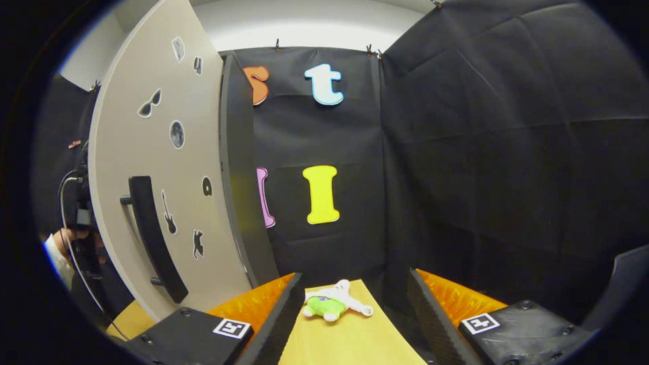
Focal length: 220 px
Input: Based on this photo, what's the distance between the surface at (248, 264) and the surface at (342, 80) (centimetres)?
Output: Roughly 103.4 cm.
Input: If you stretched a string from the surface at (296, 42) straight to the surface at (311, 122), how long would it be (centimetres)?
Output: Roughly 58.1 cm.
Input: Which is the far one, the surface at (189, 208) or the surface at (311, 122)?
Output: The surface at (311, 122).
